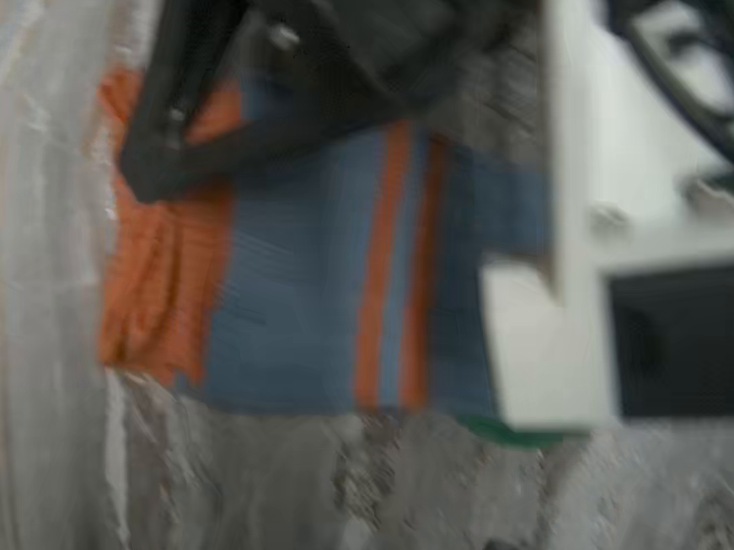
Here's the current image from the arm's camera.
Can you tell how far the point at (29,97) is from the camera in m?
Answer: About 0.140 m.
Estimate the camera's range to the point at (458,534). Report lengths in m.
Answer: About 0.236 m.
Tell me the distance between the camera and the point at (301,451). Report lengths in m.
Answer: About 0.194 m.
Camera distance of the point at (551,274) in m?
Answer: About 0.116 m.
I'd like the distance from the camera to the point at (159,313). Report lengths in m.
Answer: About 0.151 m.
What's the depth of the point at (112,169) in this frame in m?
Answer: About 0.154 m.
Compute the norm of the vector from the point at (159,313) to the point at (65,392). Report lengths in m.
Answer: About 0.035 m.
